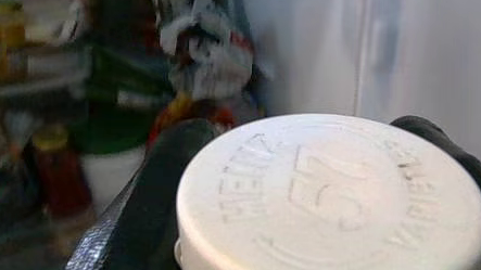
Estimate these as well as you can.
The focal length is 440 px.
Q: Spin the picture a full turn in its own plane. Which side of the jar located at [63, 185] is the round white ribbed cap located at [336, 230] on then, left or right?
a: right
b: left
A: a
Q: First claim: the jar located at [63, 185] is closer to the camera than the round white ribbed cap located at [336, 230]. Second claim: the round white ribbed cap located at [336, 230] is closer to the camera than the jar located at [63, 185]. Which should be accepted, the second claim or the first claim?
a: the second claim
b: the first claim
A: a
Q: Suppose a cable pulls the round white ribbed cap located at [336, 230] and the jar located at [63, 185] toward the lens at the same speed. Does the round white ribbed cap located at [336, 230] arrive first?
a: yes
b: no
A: a
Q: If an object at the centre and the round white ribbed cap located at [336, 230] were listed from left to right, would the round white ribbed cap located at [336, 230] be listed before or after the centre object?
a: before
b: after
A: b
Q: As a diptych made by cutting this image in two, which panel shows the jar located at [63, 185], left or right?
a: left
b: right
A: a
